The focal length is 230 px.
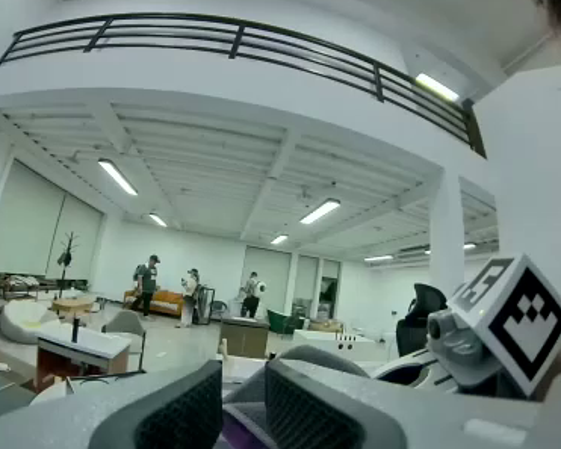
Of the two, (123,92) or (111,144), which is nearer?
(123,92)

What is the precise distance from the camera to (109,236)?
4605 millimetres

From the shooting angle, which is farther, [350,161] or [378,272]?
[378,272]

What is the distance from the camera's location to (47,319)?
7.093 ft

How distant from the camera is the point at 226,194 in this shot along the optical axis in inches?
161.32

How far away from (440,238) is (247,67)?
7.457ft

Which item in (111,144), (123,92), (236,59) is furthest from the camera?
(111,144)

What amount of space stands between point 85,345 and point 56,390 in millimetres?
948

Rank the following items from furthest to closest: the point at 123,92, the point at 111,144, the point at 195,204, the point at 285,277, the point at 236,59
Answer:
the point at 285,277 > the point at 195,204 > the point at 111,144 > the point at 236,59 > the point at 123,92

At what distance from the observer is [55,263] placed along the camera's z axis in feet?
10.91

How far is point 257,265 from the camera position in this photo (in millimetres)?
5285

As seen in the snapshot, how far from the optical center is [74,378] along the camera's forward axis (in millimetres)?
375

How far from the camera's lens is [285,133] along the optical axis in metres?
2.33

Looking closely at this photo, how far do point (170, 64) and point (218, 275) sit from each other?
14.589 ft

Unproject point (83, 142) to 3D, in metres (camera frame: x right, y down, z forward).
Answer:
(-2.784, -1.280, 2.541)

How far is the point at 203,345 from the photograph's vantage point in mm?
3718

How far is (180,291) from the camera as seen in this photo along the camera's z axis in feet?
15.93

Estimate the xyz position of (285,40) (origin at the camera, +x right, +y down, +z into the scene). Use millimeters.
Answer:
(102, -1969, 2133)

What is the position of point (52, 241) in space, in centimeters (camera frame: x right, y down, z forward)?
(-449.6, 21.5, 322.2)

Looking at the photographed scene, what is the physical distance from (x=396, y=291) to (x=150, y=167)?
6061 mm

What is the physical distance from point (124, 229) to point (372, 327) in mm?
6541

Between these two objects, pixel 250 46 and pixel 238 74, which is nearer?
pixel 238 74

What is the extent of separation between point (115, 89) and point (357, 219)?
4.13 meters
